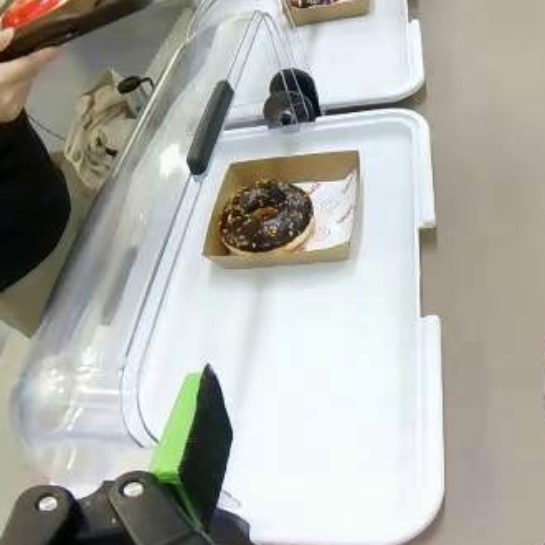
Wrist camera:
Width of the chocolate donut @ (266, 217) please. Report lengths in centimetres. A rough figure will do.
9cm

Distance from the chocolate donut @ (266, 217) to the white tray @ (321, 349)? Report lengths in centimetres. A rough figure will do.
15cm

